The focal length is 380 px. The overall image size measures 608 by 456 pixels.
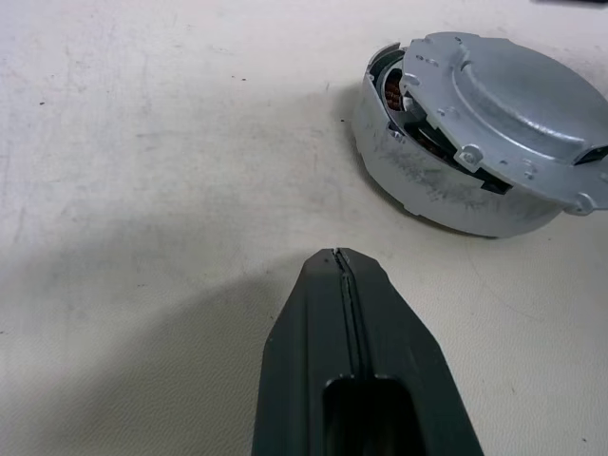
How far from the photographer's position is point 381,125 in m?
0.13

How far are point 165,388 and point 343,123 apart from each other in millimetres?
119

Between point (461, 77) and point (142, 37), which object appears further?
point (142, 37)

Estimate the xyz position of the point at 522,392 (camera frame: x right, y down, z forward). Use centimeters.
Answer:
(6.2, 4.6, 10.5)

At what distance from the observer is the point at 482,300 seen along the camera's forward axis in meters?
0.12

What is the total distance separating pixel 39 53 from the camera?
16.0cm

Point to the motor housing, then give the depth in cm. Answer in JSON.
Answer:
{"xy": [418, 181], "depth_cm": 12.3}

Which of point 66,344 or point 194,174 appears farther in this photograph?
point 194,174

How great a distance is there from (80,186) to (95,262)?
0.03 meters

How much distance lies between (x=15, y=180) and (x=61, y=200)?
0.057 feet

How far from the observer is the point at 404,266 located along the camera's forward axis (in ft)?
0.40

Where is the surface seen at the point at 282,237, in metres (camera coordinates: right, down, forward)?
(-0.007, 0.002, 0.123)

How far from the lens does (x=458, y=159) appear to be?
0.11 m

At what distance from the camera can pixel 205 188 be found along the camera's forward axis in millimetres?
131

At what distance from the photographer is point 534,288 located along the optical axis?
129mm

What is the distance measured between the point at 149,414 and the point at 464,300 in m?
0.09

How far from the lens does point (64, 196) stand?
0.12 m

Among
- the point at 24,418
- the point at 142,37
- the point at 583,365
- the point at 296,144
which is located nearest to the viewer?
the point at 24,418
